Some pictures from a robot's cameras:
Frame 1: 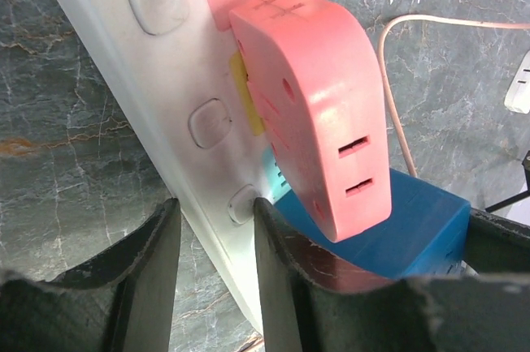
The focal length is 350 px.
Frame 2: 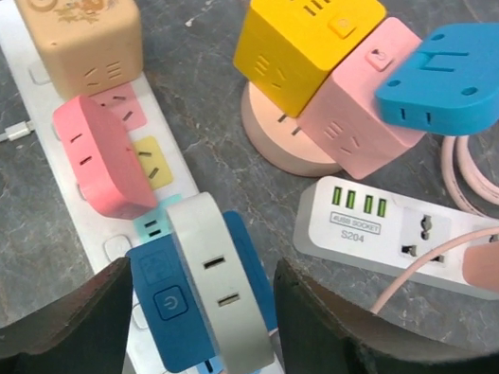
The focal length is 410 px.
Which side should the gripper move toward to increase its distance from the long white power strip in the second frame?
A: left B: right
A: left
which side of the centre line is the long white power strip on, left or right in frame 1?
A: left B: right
A: left
